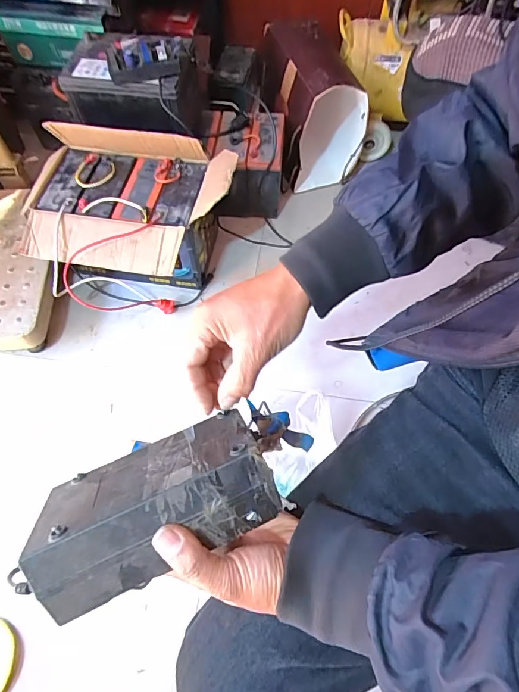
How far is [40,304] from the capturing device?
822mm

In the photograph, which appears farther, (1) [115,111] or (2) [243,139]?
(2) [243,139]

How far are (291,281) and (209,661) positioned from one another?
0.321 meters

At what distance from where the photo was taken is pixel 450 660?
22.8 cm

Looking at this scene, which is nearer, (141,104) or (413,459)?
(413,459)

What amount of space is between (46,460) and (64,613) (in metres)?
0.558

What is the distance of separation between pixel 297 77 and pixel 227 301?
822 mm

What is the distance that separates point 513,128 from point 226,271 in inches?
28.73

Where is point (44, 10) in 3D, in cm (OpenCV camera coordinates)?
(-44.9, -70.0, 85.3)

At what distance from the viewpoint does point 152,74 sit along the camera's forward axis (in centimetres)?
74.5

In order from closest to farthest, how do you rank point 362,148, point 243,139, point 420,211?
point 420,211, point 243,139, point 362,148

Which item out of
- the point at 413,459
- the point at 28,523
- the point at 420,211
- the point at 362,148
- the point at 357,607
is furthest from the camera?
the point at 362,148

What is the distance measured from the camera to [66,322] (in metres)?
0.868

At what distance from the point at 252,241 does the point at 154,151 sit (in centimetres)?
29.6

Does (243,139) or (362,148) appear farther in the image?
(362,148)

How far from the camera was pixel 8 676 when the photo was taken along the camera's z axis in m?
0.621

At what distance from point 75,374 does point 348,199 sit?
28.14 inches

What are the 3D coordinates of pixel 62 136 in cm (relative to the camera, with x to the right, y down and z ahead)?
(-39.1, -41.5, 81.0)

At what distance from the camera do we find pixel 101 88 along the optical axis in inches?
30.19

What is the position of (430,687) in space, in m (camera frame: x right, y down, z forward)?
(0.100, 0.200, 0.239)

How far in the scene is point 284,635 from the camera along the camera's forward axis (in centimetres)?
32.8

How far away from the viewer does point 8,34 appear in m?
0.900

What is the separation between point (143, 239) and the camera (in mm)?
767
